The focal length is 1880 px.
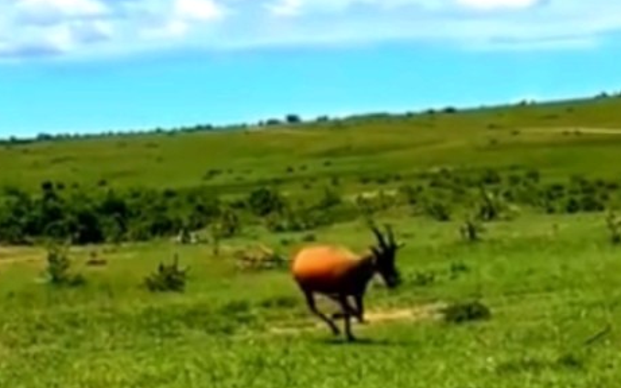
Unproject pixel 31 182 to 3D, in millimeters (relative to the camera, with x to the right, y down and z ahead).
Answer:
(-11716, -483, 78753)

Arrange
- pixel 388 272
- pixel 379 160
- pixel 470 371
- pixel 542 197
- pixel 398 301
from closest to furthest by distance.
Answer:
pixel 470 371 → pixel 388 272 → pixel 398 301 → pixel 542 197 → pixel 379 160

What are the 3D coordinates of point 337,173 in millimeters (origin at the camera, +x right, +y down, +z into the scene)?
(1042, -808, 72965)

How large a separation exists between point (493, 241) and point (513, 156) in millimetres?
32390

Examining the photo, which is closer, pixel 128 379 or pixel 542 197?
pixel 128 379

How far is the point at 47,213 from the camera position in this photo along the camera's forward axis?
50.4 m

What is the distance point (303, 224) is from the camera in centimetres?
5089

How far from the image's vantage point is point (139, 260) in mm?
40450

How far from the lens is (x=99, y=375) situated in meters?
23.1

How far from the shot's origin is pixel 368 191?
61.8 metres

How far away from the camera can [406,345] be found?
24.6m

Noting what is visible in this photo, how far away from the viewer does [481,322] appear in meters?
27.2

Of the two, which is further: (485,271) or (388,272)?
(485,271)

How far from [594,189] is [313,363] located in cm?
3613

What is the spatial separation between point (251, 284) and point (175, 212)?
18188 millimetres

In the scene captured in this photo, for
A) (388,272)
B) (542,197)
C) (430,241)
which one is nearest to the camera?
(388,272)

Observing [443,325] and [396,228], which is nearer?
[443,325]

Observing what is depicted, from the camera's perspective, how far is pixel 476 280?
112 feet

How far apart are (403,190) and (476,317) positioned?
3310 cm

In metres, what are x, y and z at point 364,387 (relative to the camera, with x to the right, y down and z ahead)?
(0.58, 2.10, 20.40)

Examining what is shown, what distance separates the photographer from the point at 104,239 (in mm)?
48626

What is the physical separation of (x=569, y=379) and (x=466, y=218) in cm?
2933

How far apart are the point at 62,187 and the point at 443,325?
46736mm
